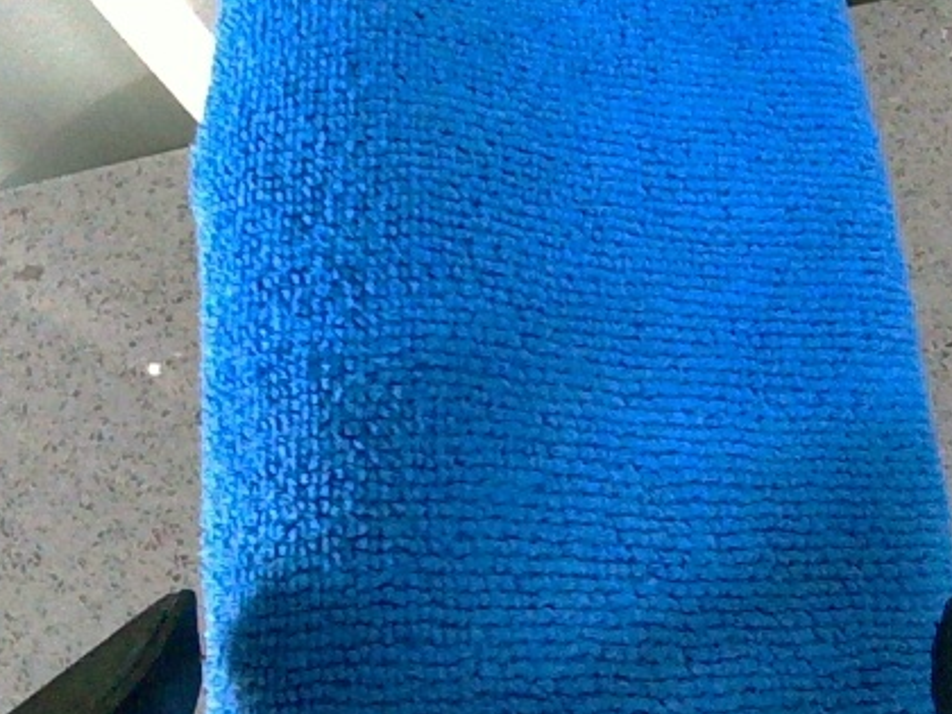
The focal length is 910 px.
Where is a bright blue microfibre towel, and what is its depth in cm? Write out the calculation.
Location: (542, 386)
Endpoints: (202, 436), (932, 422)
Span in the image = √((932 - 202)² + (436 - 422)²) = 730 px
Actual span ≈ 9.8 cm
Distance = focal length × actual span / span in the image = 910 × 9.8 / 730 = 12.2 cm
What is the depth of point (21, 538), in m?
0.31
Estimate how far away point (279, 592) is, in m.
0.10
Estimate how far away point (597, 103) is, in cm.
13.1
